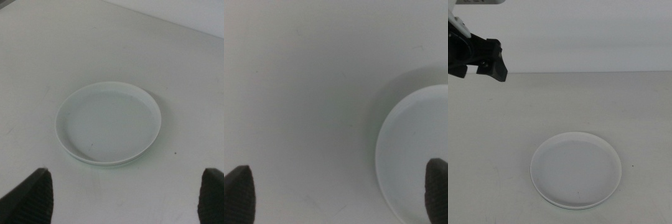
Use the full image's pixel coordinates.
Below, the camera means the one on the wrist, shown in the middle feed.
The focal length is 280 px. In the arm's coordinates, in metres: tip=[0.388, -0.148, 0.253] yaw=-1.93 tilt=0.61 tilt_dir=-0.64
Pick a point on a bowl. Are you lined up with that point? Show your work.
Bowl: at (445, 137)
Where the gripper would land if it went straight down: (303, 179)
Error right in the picture ≈ 0.184 m
Error up in the picture ≈ 0.049 m
Picture right, in the arm's axes = (cos(yaw), sin(yaw)) = (cos(-1.93), sin(-1.93)) = (-0.352, -0.936)
Picture up, in the arm's axes = (-sin(yaw), cos(yaw)) = (0.936, -0.352)
Move = error right × picture right + error up × picture up = 0.184 × (-0.352, -0.936) + 0.049 × (0.936, -0.352) = (-0.019, -0.189) m
Target = tip + move = (0.388, -0.148) + (-0.019, -0.189) = (0.369, -0.337) m
Distance to move = √((-0.019)² + (-0.189)²) = 0.190 m
Lined up (within 0.02 m)? 0.190 ≥ 0.02, so no
